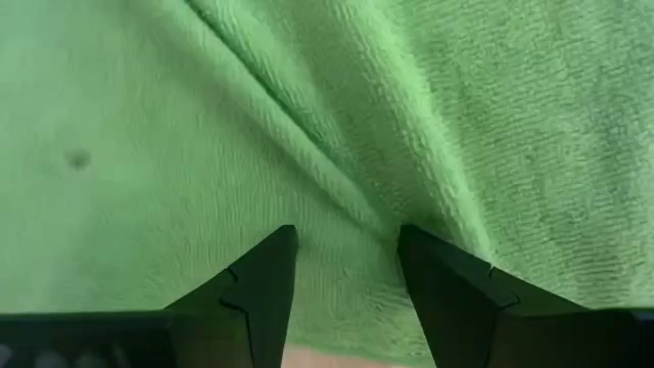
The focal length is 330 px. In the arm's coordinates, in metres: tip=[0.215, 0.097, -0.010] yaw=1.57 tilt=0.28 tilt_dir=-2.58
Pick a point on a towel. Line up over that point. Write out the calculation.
Towel: pixel (353, 209)
Where the gripper would land: (358, 241)
Gap right in the image ≈ -0.001 m
Gap up in the image ≈ 0.012 m
Image right, in the arm's axes = (cos(yaw), sin(yaw)) = (cos(1.57), sin(1.57)) = (0.001, 1.000)
Image up, in the arm's axes = (-sin(yaw), cos(yaw)) = (-1.000, 0.001)
Move = gap right × image right + gap up × image up = -0.001 × (0.001, 1.000) + 0.012 × (-1.000, 0.001) = (-0.012, -0.001) m
New position = tip + move = (0.215, 0.097) + (-0.012, -0.001) = (0.203, 0.096) m
Length of the move = √((-0.012)² + (-0.001)²) = 0.012 m
Lined up before moving (within 0.02 m)? 0.012 < 0.02, so yes
